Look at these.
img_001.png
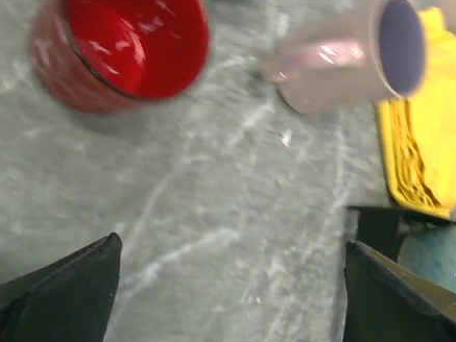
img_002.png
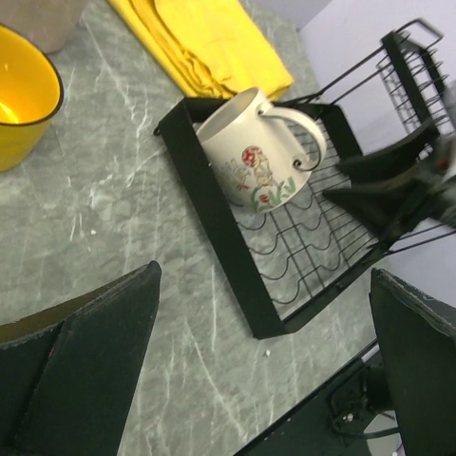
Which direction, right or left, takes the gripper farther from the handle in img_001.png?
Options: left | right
left
